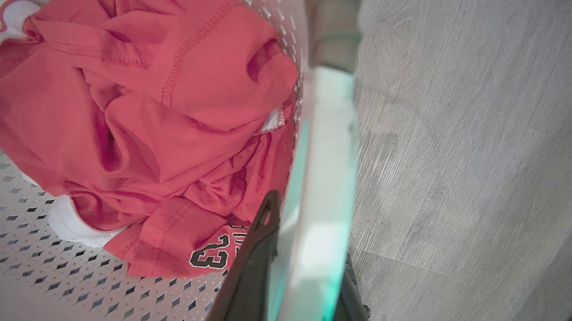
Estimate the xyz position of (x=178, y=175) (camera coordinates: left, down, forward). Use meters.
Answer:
(0.087, 0.013, 0.181)

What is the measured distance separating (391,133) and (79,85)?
0.41 meters

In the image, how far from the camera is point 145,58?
138mm

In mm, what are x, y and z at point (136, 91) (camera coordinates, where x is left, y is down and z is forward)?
(98, -46, 145)

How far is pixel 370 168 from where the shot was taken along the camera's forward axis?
1.336 feet

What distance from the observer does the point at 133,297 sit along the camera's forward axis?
172 millimetres

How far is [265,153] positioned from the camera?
19.3 cm

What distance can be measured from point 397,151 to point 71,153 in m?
0.43

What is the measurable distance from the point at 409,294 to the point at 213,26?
56.9 centimetres

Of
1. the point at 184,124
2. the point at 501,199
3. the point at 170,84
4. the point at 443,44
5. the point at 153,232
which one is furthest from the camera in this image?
the point at 501,199

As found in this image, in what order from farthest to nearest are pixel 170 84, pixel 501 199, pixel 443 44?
1. pixel 501 199
2. pixel 443 44
3. pixel 170 84

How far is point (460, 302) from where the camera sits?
0.43 m

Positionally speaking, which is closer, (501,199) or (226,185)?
(226,185)

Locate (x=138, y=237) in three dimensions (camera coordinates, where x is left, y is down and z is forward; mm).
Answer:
(127, 69, 189)

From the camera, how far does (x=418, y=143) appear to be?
0.39m

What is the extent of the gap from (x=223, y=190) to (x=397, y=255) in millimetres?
403

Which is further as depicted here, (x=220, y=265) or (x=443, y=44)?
(x=443, y=44)

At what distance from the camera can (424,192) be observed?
0.40 m

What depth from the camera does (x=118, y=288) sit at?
0.17 m

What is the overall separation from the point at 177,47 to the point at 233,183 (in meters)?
0.12

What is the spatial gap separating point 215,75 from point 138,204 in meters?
0.14

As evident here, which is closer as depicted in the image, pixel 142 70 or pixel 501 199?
pixel 142 70

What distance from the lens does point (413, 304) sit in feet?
1.48
